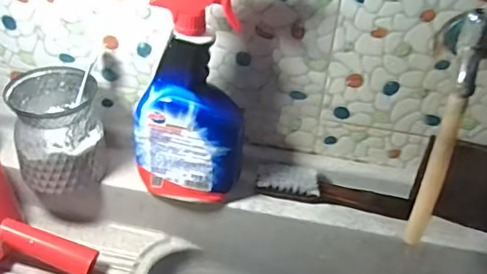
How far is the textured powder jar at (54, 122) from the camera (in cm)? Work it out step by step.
Opposite edges: (54, 66), (54, 194)
Physical size ≈ 15.5 cm
Size in pixels = 194 − 66 = 128 px
Focal length ≈ 520 px
Depth = focal length × physical size / size in pixels = 520 × 15.5 / 128 = 63.0 cm
